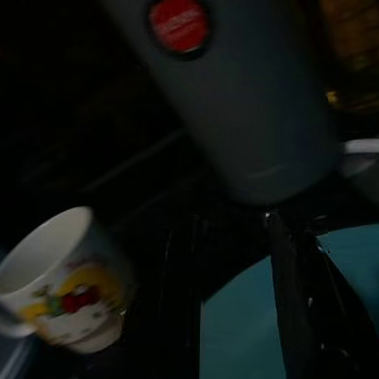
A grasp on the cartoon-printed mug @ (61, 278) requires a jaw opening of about 4.5 inches.
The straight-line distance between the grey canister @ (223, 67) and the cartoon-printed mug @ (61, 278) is 6.9 inches.
